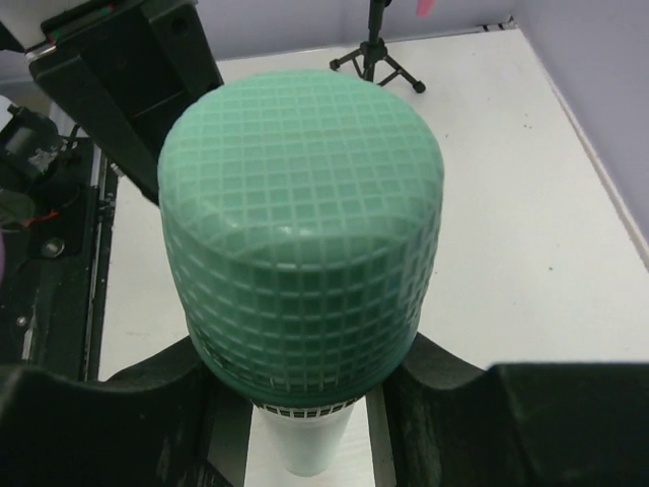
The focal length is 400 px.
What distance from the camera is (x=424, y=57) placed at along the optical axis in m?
0.69

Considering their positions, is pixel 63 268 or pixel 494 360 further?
pixel 63 268

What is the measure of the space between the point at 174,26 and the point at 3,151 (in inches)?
15.55

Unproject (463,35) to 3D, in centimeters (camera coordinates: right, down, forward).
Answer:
(24.7, -38.0, 71.2)

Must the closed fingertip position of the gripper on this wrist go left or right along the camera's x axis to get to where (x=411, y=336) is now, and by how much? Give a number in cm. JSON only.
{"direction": "right", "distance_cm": 2.3}

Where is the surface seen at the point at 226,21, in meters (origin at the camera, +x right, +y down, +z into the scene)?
(-0.173, -0.384, 0.677)

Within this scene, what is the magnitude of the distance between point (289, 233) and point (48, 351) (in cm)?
56.1

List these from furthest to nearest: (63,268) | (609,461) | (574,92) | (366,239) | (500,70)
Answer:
(500,70)
(574,92)
(63,268)
(366,239)
(609,461)

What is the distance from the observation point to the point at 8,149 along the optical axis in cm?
44.5

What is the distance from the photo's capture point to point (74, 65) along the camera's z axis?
16.4 centimetres

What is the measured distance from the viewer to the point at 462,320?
490 millimetres

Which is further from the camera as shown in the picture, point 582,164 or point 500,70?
point 500,70

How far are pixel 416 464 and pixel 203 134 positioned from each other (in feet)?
0.20

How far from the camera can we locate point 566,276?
20.15 inches

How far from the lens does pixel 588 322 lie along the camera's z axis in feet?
1.59

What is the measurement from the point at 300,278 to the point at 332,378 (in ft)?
0.09

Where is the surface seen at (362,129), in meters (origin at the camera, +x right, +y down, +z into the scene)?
(0.006, -0.019, 0.066)

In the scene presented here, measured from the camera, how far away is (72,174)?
1.862ft

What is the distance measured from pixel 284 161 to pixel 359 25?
0.77m

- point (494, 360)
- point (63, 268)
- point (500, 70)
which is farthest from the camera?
point (500, 70)

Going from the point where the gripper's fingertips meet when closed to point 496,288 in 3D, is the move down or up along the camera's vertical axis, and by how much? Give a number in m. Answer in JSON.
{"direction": "down", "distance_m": 0.035}

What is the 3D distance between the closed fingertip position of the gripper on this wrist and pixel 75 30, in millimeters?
151

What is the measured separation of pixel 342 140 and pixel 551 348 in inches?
20.00

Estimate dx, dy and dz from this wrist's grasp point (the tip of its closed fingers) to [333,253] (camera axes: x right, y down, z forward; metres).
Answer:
(0.007, -0.019, -0.095)

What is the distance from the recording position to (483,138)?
610 millimetres

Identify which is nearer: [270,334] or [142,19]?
[270,334]

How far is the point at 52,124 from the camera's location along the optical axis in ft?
1.60
